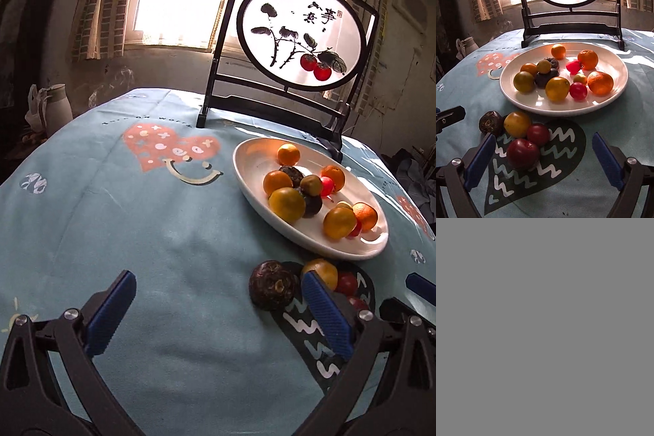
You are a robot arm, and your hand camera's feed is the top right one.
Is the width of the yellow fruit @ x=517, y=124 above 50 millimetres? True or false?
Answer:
false
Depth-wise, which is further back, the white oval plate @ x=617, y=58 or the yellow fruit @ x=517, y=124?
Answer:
the white oval plate
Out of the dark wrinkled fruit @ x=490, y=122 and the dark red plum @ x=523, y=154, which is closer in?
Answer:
the dark red plum
